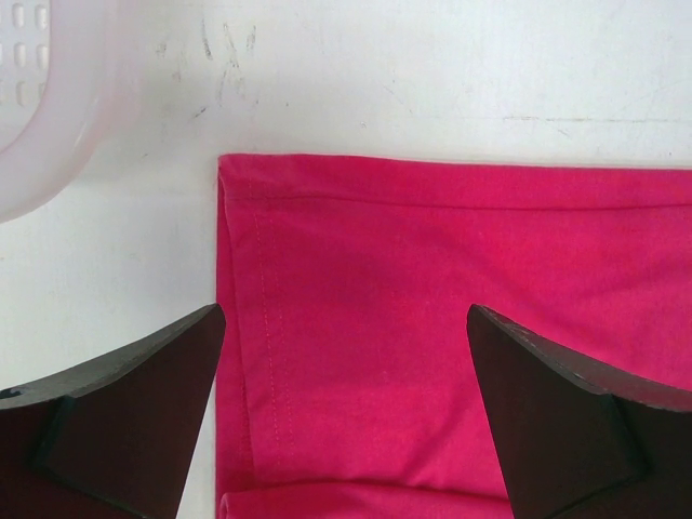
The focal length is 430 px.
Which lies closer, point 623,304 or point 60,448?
point 60,448

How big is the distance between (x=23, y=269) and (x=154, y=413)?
0.484 ft

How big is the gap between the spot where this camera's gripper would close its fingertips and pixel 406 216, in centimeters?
7.0

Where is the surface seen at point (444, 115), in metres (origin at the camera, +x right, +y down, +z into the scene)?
(0.045, -0.070, 0.196)

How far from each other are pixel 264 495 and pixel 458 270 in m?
0.144

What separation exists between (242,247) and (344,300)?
0.053 metres

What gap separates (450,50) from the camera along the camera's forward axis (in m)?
0.192

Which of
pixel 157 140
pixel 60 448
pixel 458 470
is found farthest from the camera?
pixel 458 470

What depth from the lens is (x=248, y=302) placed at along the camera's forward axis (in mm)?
199

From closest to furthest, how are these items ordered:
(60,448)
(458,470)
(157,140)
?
(60,448)
(157,140)
(458,470)

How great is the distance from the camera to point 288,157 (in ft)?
0.632

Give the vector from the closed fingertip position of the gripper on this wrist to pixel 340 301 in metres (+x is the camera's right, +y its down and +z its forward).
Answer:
(-0.002, -0.001, 0.053)

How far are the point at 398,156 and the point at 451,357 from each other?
10.1cm

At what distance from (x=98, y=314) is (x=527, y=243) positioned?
207mm

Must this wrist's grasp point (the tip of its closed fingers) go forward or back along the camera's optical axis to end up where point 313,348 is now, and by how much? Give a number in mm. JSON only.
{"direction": "forward", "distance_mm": 55}

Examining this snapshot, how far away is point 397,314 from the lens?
205 millimetres

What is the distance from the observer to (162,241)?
0.197 m

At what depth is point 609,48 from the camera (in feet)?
0.641

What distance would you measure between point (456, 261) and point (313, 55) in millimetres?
115

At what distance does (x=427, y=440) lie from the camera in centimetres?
21.4

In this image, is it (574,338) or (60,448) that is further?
(574,338)

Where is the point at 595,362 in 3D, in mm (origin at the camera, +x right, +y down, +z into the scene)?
(54, 21, 93)

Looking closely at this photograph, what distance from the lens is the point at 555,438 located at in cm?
8.7

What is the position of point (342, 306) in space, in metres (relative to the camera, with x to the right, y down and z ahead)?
(-0.003, 0.019, 0.203)

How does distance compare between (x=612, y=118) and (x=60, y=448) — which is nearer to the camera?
(x=60, y=448)

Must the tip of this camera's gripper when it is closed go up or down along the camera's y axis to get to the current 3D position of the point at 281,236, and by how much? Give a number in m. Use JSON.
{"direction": "up", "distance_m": 0.031}

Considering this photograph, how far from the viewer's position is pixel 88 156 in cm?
18.9
